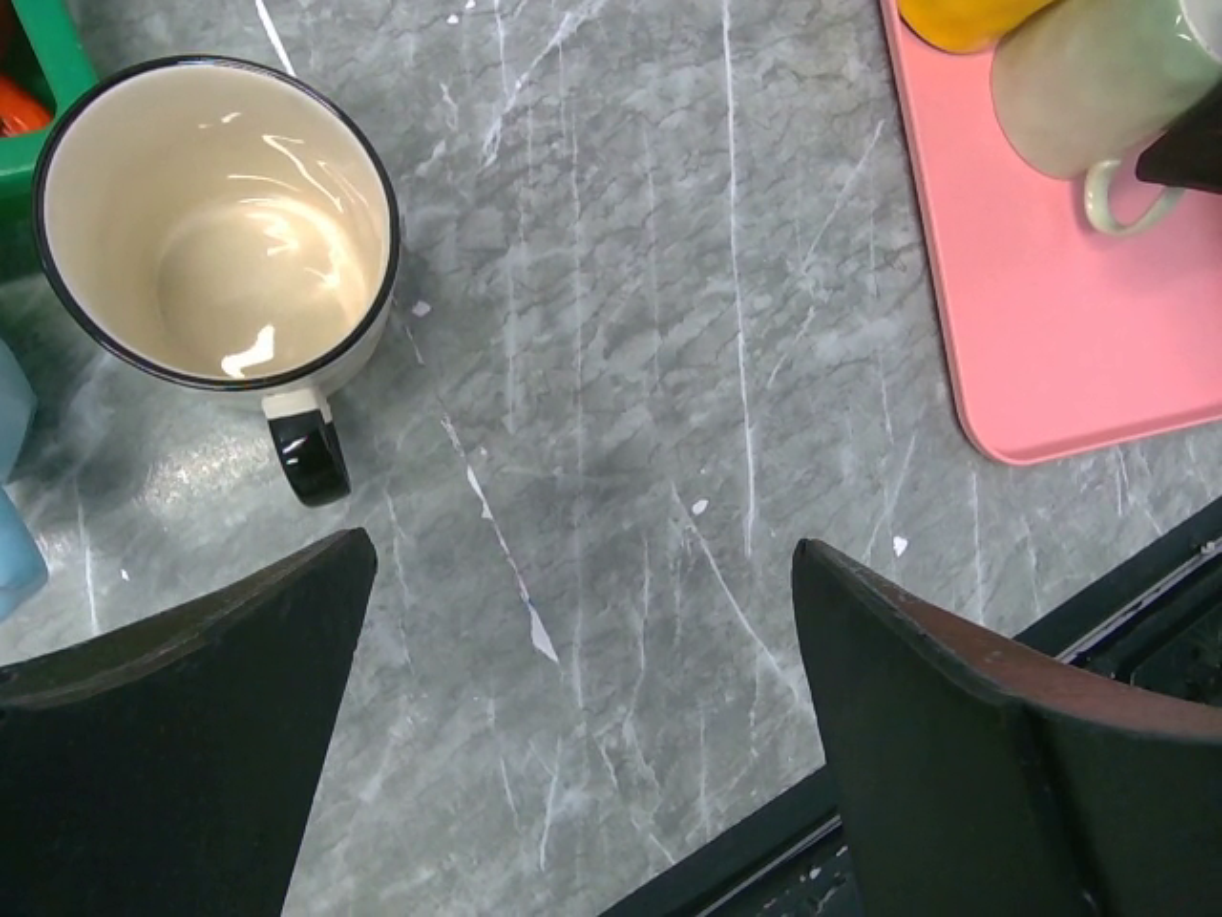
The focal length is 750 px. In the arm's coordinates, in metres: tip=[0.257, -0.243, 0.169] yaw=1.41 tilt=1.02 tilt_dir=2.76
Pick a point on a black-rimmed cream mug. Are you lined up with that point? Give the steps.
Black-rimmed cream mug: at (218, 214)
Spot straight below the gripper: (465, 543)
Offset right in the image ≈ -0.094 m
Offset up in the image ≈ 0.116 m
Image right, in the arm's axes = (cos(yaw), sin(yaw)) = (cos(1.41), sin(1.41)) = (0.160, 0.987)
Image up, in the arm's axes = (-sin(yaw), cos(yaw)) = (-0.987, 0.160)
Move = offset right × image right + offset up × image up = -0.094 × (0.160, 0.987) + 0.116 × (-0.987, 0.160) = (-0.130, -0.074) m
Goal = tip + move = (0.257, -0.243) + (-0.130, -0.074) = (0.127, -0.317) m
Length of the move = √((-0.130)² + (-0.074)²) = 0.150 m
Lined up (within 0.02 m)? 0.150 ≥ 0.02, so no
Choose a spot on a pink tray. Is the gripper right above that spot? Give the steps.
Pink tray: at (1083, 335)
Spot straight below the gripper: (465, 543)
Offset right in the image ≈ 0.324 m
Offset up in the image ≈ 0.114 m
Image right, in the arm's axes = (cos(yaw), sin(yaw)) = (cos(1.41), sin(1.41)) = (0.160, 0.987)
Image up, in the arm's axes = (-sin(yaw), cos(yaw)) = (-0.987, 0.160)
Move = offset right × image right + offset up × image up = 0.324 × (0.160, 0.987) + 0.114 × (-0.987, 0.160) = (-0.061, 0.338) m
Goal = tip + move = (0.257, -0.243) + (-0.061, 0.338) = (0.196, 0.095) m
Length of the move = √((-0.061)² + 0.338²) = 0.343 m
Lined up (within 0.02 m)? 0.343 ≥ 0.02, so no
